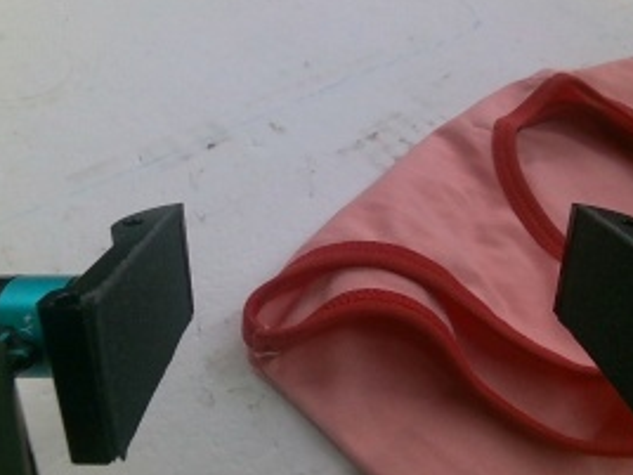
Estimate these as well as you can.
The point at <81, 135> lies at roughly 21 centimetres from the camera.
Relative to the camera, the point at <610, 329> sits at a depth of 9 centimetres.
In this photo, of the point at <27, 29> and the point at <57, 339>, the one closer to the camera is the point at <57, 339>.
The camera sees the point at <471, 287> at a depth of 18 centimetres.
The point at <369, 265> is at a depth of 16 centimetres.
